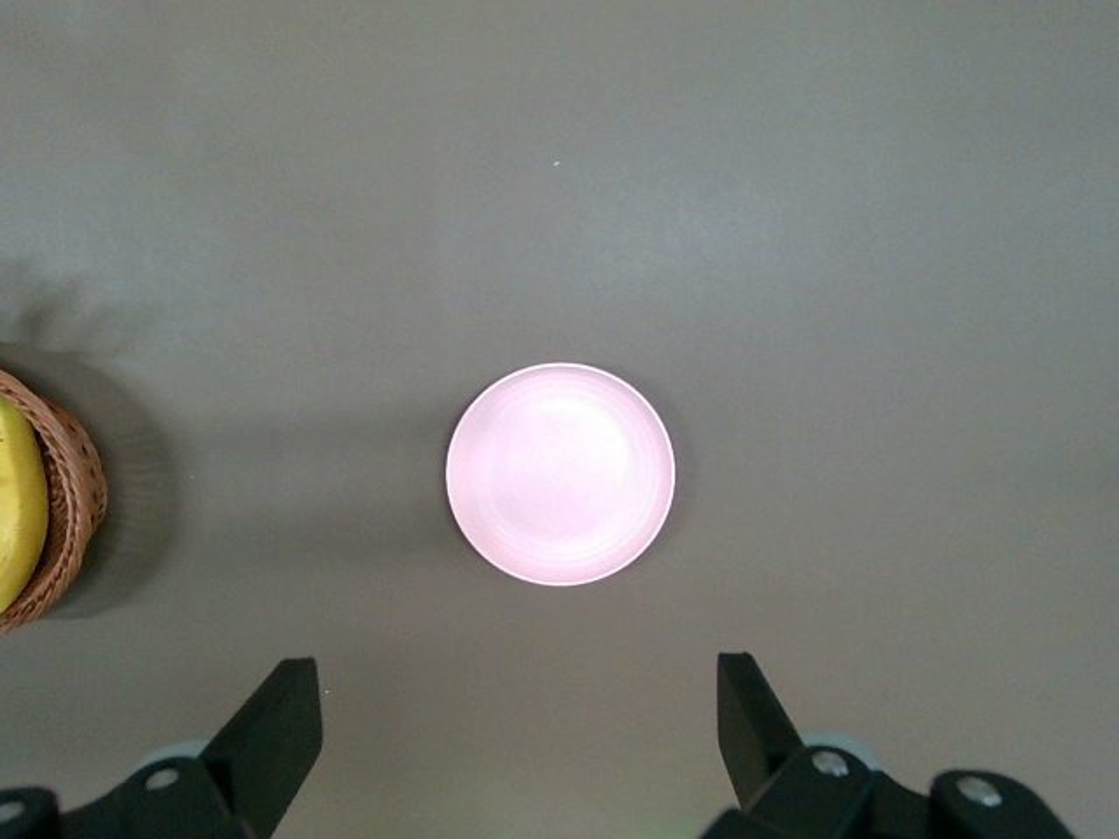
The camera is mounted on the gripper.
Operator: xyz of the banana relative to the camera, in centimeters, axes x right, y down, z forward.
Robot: [-44.8, 3.3, 55.3]
